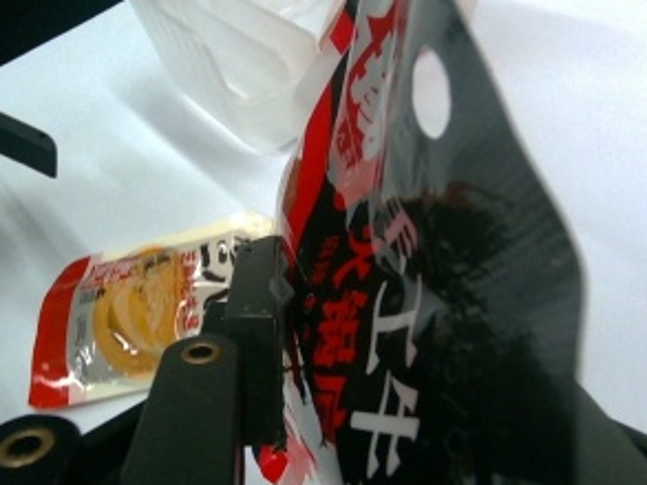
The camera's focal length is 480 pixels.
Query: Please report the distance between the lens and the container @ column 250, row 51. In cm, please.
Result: 32.6 cm
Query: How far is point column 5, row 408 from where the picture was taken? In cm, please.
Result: 23.7 cm
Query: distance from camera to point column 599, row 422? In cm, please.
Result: 6.3 cm
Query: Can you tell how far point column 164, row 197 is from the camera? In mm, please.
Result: 307 mm
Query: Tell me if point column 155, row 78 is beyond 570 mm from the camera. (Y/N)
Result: N
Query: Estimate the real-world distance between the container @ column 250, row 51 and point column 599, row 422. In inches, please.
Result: 12.4 in
